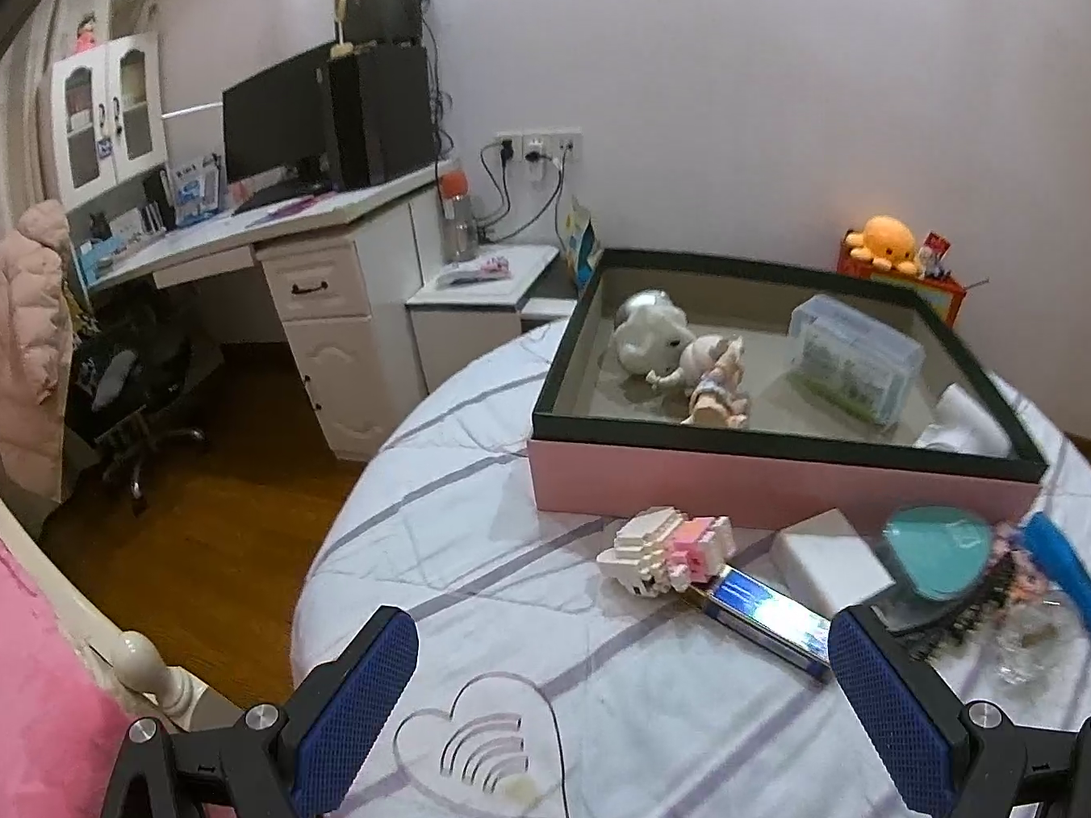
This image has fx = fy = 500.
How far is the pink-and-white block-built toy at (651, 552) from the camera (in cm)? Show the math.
Physical size ≈ 5.9 cm
Opposite edges: (597, 562), (732, 538)
Size in the image = √((732 - 597)² + (562 - 538)²) = 137 px
Distance from the camera = focal length · physical size / size in the image = 500 · 5.9 / 137 = 21.5 cm
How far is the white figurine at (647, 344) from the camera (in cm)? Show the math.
Physical size ≈ 5.3 cm
Opposite edges: (629, 372), (674, 305)
Size in the image = √((674 - 629)² + (372 - 305)²) = 81 px
Distance from the camera = focal length · physical size / size in the image = 500 · 5.3 / 81 = 32.7 cm
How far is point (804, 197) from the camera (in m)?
1.14
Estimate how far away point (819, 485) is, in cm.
22.1
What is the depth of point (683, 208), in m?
1.22
